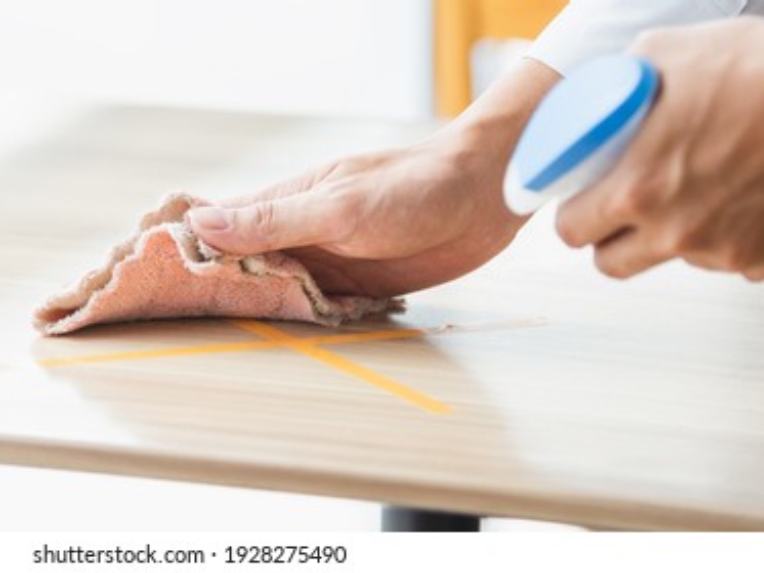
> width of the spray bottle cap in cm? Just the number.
4
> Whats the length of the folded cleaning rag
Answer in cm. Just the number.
17
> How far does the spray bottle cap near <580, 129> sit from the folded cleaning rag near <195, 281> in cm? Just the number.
25
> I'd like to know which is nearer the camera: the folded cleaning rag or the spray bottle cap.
spray bottle cap
